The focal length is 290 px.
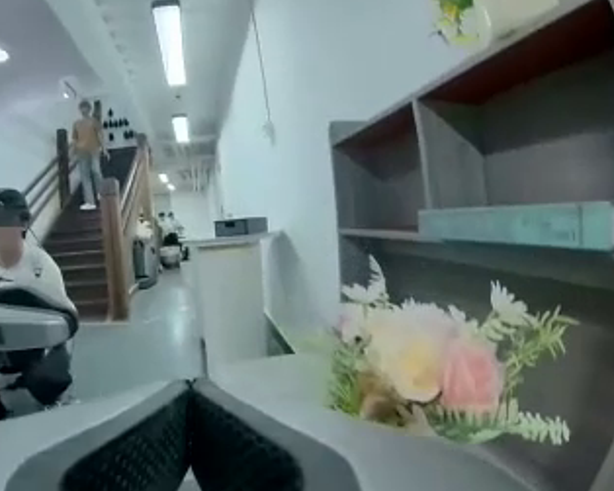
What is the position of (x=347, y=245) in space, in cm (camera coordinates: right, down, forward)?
(9.0, 0.0, 69.1)

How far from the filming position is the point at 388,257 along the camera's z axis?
2.180ft

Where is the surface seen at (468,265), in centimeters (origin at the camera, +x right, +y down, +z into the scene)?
(25.2, 3.0, 47.1)

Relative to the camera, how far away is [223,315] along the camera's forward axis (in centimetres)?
116.0

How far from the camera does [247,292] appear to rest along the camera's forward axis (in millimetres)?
1164

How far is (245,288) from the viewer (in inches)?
45.41

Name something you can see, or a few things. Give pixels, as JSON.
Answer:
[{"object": "staircase", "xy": [94, 237]}]

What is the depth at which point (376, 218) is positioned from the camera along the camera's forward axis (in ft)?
2.248

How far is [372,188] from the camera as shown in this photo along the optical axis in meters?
0.688

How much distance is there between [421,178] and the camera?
0.540 m

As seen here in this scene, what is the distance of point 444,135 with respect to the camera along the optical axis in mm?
433
